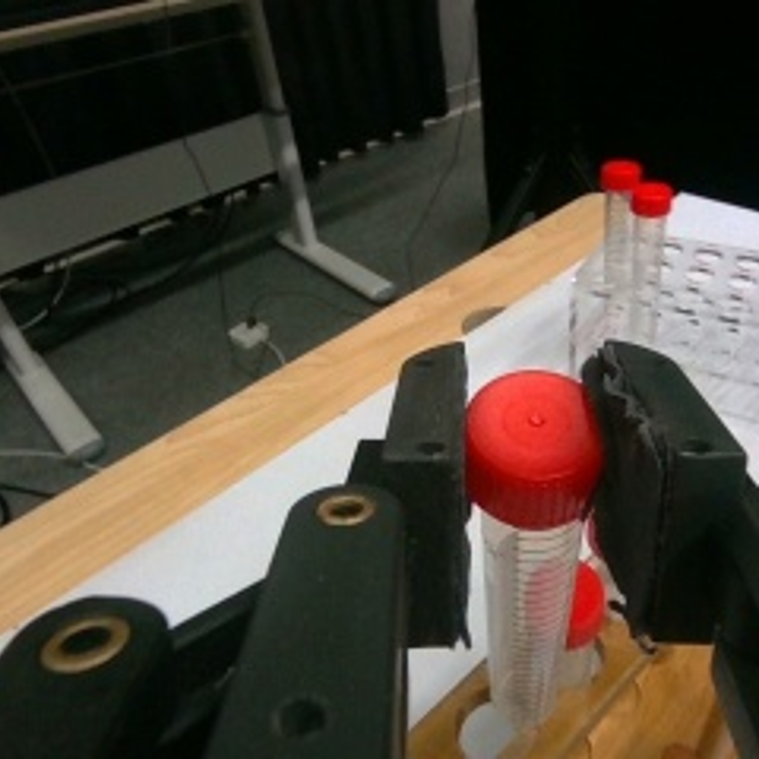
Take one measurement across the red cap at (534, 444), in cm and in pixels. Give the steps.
Real size ≈ 2.0 cm
Edges: (534, 371), (534, 526)
Size in pixels = 526 - 371 = 155 px
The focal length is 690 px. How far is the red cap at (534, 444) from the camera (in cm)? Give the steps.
Depth = focal length * real size / size in pixels = 690 * 2.0 / 155 = 8.9 cm
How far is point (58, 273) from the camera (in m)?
1.869
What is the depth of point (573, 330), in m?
0.413
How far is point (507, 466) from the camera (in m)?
0.082
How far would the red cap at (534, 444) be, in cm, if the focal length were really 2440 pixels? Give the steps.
Depth = focal length * real size / size in pixels = 2440 * 2.0 / 155 = 31.5 cm
